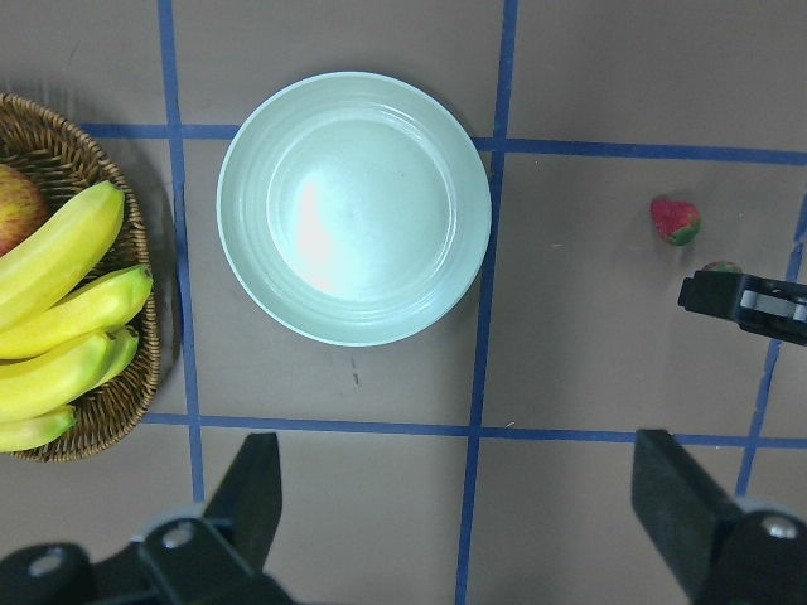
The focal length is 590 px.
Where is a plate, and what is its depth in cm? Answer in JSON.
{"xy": [354, 194], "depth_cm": 43.8}
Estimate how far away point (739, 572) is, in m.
0.09
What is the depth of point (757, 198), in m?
0.45
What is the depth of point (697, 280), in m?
0.35
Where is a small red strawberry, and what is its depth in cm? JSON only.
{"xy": [676, 219], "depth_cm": 42.2}
